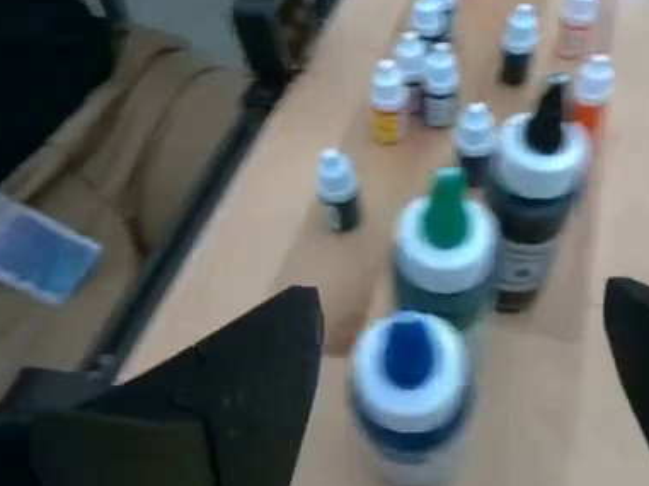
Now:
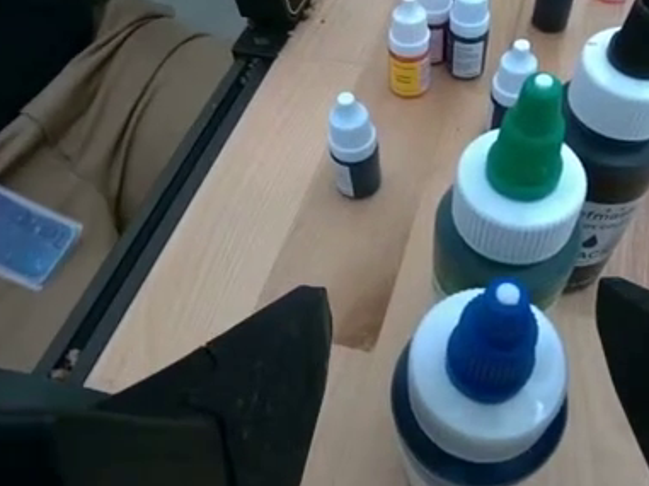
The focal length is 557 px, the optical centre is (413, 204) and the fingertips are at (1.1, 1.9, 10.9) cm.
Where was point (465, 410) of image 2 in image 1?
[393, 394]
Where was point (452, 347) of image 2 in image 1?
[386, 351]
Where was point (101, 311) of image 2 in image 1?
[125, 323]
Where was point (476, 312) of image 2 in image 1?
[392, 332]
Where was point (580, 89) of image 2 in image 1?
[499, 160]
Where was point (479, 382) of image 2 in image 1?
[398, 376]
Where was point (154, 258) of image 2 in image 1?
[172, 278]
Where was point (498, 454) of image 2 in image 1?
[420, 424]
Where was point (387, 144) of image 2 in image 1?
[369, 184]
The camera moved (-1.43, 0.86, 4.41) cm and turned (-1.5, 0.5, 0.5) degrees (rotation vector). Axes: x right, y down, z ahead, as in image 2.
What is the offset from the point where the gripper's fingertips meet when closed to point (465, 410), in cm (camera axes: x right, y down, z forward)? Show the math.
In image 1: (393, 394)
Lens distortion: small
Corrected for the turn = (393, 394) rotated by (1.5, -0.5, -0.5) degrees = (390, 378)
Disparity in x = 390 - 465 = -75 px
Pixels from centre = 390 - 413 = -23 px
Depth = (focal length * move right - pixels from centre * move ahead) / disparity = (557 * (-1.43) - (-23) * 4.41) / (-75) = (-796.51 - (-101.43)) / (-75) = -695.08 / (-75) = 9.3 cm
Right of the camera = (x - centre x) * depth / focal length = (465 - 413) * 9.3 / 557 = 0.9 cm
Down from the camera = (y - centre y) * depth / focal length = (410 - 204) * 9.3 / 557 = 3.4 cm
From the fingertips = (right, down, depth) - fingertips = (0.9, 3.4, 9.3) - (1.1, 1.9, 10.9) = (-0.2, 1.5, -1.6) cm
If I closed now, would that point be between the fingertips? yes
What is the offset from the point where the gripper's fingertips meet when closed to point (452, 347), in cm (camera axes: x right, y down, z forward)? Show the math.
In image 1: (386, 351)
Lens distortion: small
Corrected for the turn = (386, 351) rotated by (1.5, -0.5, -0.5) degrees = (383, 336)
Disparity in x = 383 - 452 = -69 px
Pixels from centre = 383 - 413 = -30 px
Depth = (focal length * move right - pixels from centre * move ahead) / disparity = (557 * (-1.43) - (-30) * 4.41) / (-69) = (-796.51 - (-132.3)) / (-69) = -664.21 / (-69) = 9.6 cm
Right of the camera = (x - centre x) * depth / focal length = (452 - 413) * 9.6 / 557 = 0.7 cm
Down from the camera = (y - centre y) * depth / focal length = (347 - 204) * 9.6 / 557 = 2.5 cm
From the fingertips = (right, down, depth) - fingertips = (0.7, 2.5, 9.6) - (1.1, 1.9, 10.9) = (-0.4, 0.6, -1.3) cm
If I closed now, would that point be between the fingertips? yes
